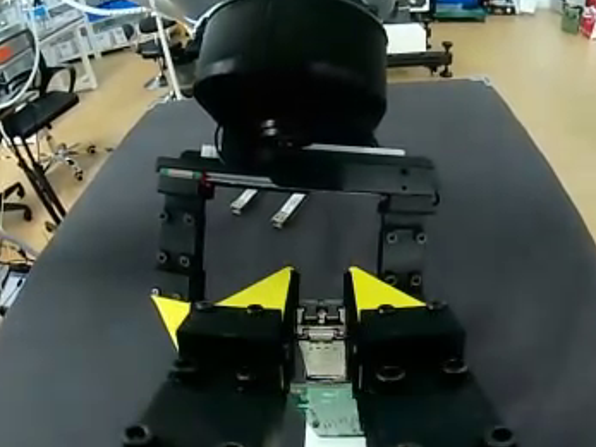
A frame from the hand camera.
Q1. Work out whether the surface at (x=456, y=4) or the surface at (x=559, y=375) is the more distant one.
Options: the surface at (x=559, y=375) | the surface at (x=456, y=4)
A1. the surface at (x=456, y=4)

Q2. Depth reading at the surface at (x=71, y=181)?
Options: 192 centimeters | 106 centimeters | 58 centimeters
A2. 192 centimeters

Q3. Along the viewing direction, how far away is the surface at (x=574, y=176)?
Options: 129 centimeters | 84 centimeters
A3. 129 centimeters

